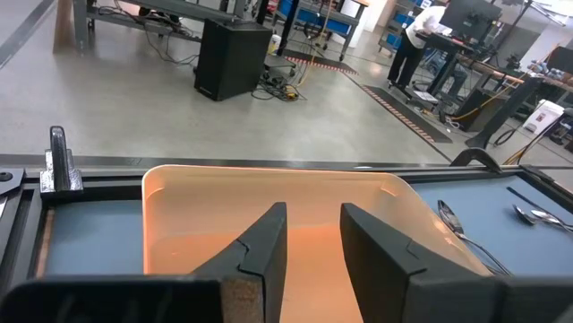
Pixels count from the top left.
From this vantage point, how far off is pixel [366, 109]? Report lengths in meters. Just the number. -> 3.350
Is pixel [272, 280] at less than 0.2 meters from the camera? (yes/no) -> Yes.
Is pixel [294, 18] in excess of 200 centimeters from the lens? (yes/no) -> Yes.
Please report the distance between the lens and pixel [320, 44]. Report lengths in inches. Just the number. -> 180.0
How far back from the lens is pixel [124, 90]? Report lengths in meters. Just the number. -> 2.014
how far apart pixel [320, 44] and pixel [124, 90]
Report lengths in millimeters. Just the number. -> 3343
